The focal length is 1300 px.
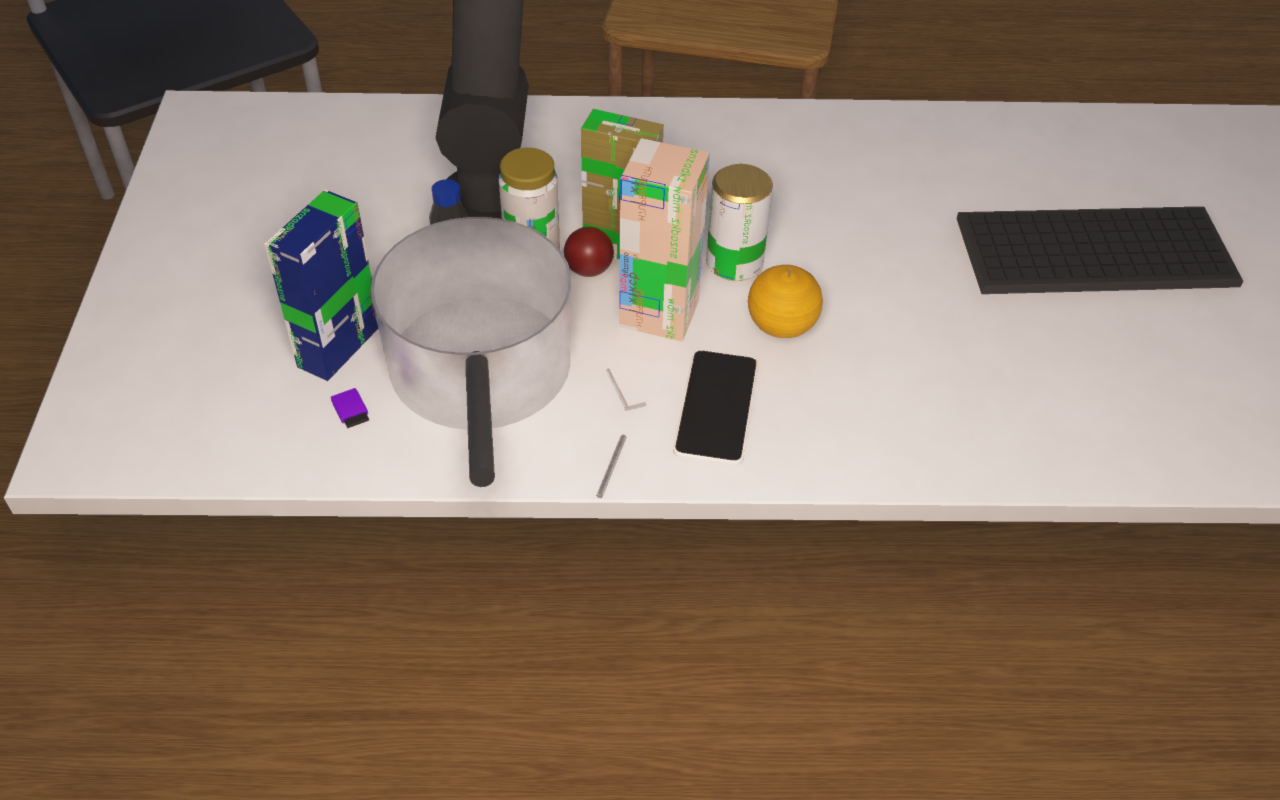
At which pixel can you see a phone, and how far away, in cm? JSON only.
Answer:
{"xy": [716, 408], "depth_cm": 134.1}

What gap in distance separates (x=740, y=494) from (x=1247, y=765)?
1209mm

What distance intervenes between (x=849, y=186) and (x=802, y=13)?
3.503ft

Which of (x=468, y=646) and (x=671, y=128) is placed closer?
(x=671, y=128)

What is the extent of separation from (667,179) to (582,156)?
6.69 inches

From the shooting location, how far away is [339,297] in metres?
1.32

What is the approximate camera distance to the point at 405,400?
133.9 cm

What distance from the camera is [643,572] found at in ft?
7.29

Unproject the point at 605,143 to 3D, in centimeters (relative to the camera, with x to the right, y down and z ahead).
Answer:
(-3.7, -27.3, 138.1)

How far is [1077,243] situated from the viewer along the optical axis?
151.0 centimetres

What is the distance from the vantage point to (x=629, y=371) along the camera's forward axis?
138.4 cm

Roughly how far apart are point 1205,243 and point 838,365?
482 millimetres

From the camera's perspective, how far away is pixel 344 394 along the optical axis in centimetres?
134.4

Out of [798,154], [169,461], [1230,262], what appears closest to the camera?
[169,461]

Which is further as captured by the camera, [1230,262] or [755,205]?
[1230,262]

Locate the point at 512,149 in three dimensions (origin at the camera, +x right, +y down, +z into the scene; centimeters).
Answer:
(-13.8, -27.2, 141.0)

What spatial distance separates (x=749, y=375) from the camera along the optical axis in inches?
54.05

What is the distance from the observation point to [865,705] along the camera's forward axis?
6.772ft
